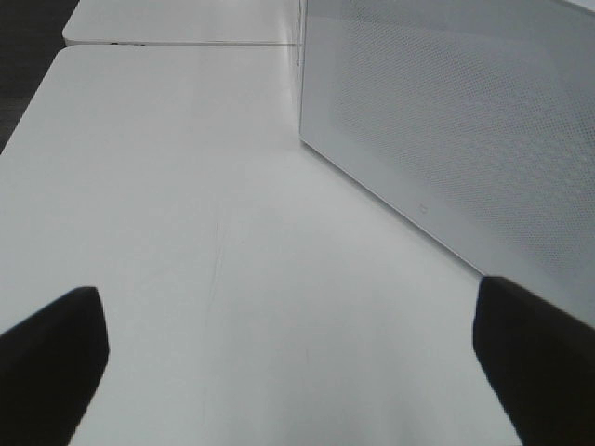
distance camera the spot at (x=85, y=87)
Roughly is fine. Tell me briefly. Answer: Measured from the camera, the spot at (x=85, y=87) is 588 millimetres away.
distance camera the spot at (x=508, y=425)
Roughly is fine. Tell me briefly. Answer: Measured from the camera, the spot at (x=508, y=425) is 322 millimetres away.
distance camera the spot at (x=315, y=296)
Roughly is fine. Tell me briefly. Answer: Measured from the camera, the spot at (x=315, y=296) is 388 millimetres away.
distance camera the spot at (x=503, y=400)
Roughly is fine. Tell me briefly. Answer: Measured from the camera, the spot at (x=503, y=400) is 110 millimetres away.
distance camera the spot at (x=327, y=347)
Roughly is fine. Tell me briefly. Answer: Measured from the camera, the spot at (x=327, y=347) is 358 millimetres away.
